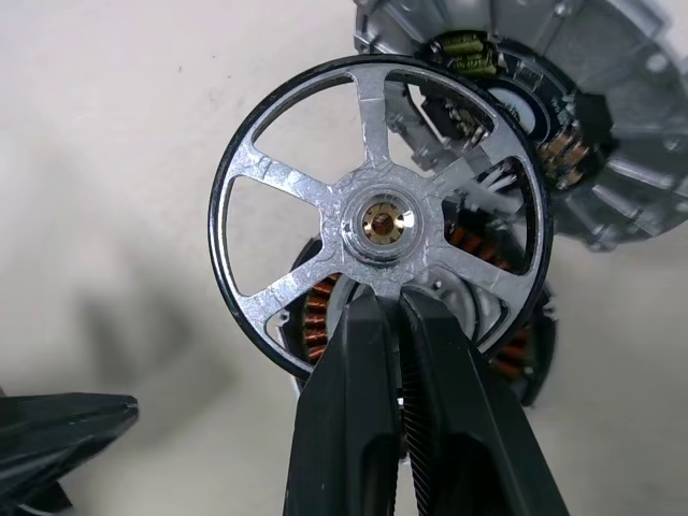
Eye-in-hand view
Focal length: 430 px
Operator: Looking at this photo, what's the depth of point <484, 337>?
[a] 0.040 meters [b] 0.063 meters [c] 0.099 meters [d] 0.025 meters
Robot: c
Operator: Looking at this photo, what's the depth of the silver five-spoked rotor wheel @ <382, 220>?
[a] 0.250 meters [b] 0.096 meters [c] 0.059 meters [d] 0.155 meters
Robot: b
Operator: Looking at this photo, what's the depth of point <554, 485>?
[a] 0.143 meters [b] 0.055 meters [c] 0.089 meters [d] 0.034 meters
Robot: b
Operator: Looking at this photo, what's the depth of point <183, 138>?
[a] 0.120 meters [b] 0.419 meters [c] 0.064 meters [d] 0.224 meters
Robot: d
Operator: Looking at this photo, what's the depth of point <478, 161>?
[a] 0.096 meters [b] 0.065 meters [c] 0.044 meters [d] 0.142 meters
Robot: a
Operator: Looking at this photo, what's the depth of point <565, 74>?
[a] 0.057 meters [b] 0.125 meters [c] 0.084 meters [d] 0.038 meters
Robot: c
